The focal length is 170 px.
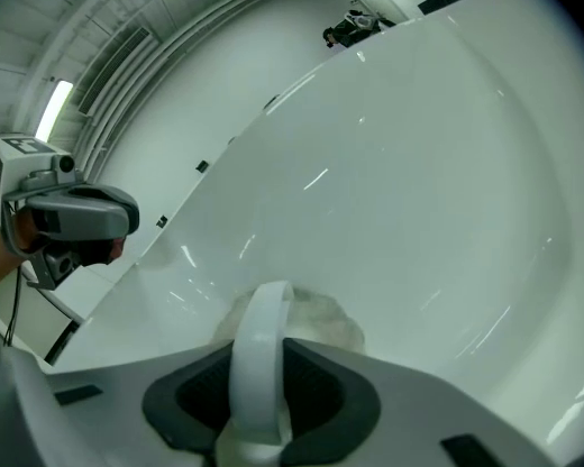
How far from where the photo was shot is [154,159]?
193.1cm

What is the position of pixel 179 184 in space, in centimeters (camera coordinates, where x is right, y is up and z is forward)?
(-162.2, 76.6, 215.5)

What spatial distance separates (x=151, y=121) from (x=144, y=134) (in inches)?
7.94

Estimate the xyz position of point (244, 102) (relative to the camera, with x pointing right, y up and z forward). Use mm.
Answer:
(-593, 1829, 2036)

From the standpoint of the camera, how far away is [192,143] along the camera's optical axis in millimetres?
2031

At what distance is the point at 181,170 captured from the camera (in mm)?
2102

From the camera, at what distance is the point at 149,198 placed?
2.070 metres

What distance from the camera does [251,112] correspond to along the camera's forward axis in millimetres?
2108

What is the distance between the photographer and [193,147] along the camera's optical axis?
205.5 cm

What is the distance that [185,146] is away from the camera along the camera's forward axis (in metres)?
2.019

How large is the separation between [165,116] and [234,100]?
0.982 meters

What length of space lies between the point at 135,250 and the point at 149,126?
2.042m

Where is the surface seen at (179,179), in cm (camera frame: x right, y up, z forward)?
(-160.6, 84.3, 213.0)

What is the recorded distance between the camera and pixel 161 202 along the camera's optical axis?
2147 mm

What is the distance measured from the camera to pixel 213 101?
1923mm
